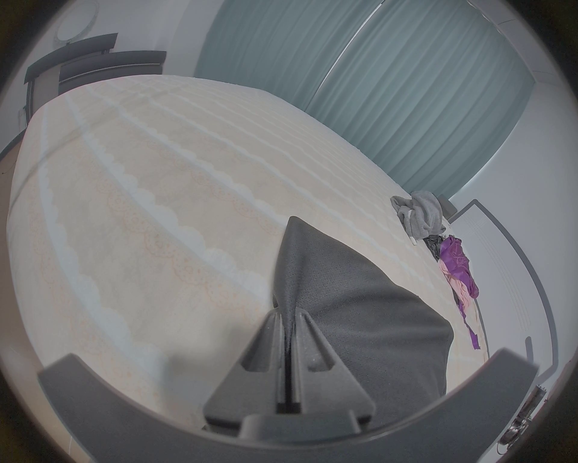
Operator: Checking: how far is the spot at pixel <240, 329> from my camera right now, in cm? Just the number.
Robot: 8.5
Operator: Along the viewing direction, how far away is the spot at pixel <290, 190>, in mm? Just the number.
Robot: 203
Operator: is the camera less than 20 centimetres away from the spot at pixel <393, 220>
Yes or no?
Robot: no
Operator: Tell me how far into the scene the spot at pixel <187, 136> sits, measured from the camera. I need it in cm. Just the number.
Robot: 17.4
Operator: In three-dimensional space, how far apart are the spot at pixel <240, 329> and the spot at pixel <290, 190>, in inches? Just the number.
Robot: 6.6
